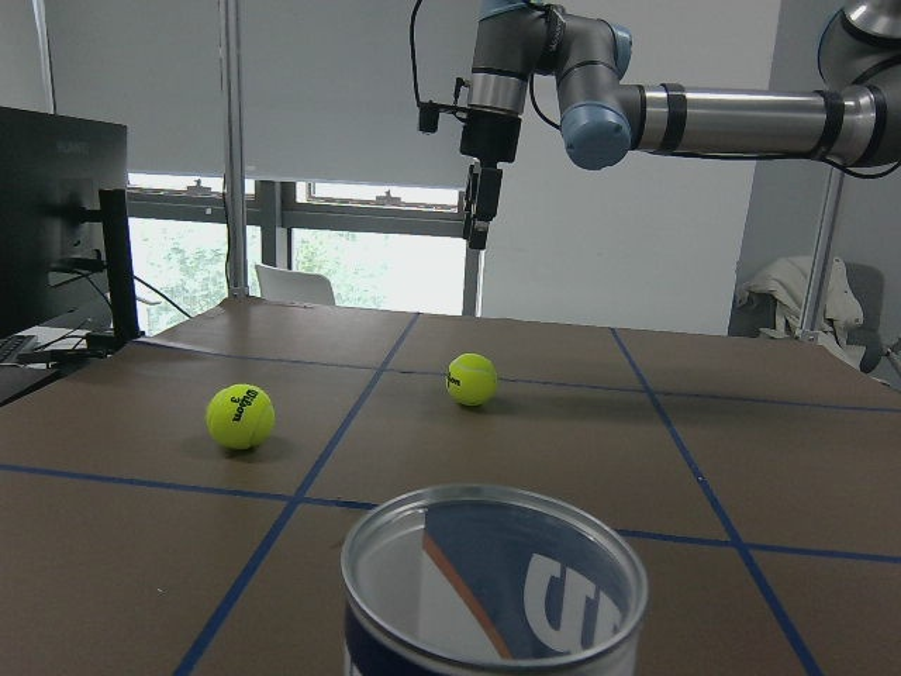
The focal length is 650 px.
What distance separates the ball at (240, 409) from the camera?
67.0 cm
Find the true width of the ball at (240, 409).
6.7 cm
